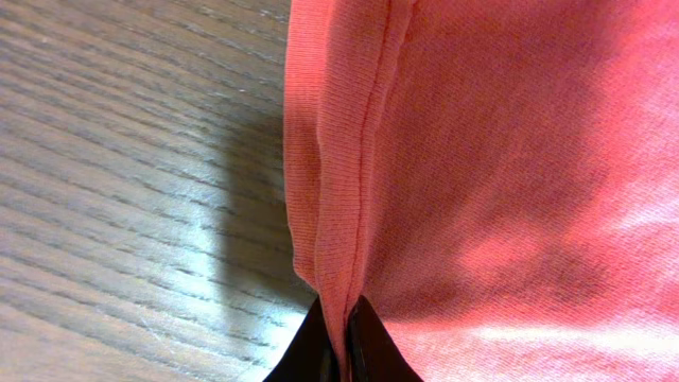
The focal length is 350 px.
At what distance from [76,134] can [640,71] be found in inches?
5.34

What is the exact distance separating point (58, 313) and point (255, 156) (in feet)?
0.239

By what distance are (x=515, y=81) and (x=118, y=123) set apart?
0.096 m

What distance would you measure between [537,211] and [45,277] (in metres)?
0.132

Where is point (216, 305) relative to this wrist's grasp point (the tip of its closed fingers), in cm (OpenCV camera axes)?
(-3.4, -0.2, 0.1)

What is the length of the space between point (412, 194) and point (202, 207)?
54mm

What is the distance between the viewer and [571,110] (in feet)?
0.271

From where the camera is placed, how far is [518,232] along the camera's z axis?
0.089m

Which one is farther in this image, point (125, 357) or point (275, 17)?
point (125, 357)

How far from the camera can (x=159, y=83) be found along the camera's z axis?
3.17 inches

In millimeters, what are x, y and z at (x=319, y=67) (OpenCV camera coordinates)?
(-5, -28, 78)

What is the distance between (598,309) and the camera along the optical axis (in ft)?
0.300

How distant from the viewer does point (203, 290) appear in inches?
3.74

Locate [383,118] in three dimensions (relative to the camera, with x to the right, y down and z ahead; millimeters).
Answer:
(10, -18, 83)

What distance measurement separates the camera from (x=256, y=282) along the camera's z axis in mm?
95

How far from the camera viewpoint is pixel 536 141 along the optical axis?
3.33 inches

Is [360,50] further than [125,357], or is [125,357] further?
[125,357]

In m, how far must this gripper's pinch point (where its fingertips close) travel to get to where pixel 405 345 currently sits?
0.021

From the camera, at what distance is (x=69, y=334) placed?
0.320 feet

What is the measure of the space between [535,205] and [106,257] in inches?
4.48

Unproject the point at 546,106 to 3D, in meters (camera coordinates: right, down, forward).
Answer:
(0.050, -0.021, 0.083)

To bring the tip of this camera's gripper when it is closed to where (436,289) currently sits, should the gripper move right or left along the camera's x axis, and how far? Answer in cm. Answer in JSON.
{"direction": "right", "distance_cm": 2.6}

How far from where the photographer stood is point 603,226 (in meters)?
0.089
